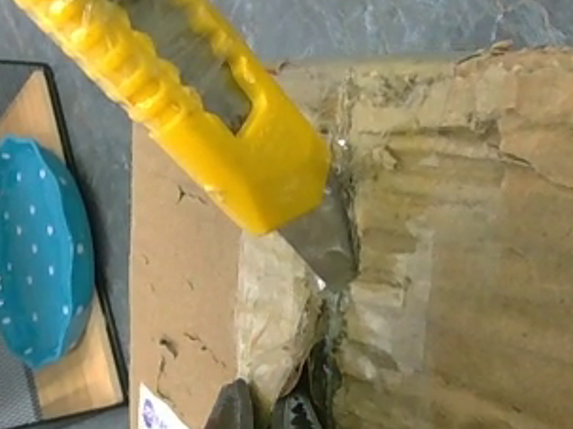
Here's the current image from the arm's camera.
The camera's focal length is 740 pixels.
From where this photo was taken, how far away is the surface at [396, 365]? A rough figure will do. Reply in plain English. The surface at [396, 365] is at a depth of 11 centimeters.
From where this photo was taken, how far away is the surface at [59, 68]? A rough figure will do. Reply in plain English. The surface at [59, 68] is at a depth of 64 centimeters.
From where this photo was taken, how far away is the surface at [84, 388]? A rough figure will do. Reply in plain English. The surface at [84, 388] is at a depth of 61 centimeters.
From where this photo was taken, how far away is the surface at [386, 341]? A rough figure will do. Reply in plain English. The surface at [386, 341] is at a depth of 11 centimeters.
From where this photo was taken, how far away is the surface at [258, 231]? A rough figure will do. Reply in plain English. The surface at [258, 231] is at a depth of 12 centimeters.
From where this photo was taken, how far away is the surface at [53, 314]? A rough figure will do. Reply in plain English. The surface at [53, 314] is at a depth of 62 centimeters.
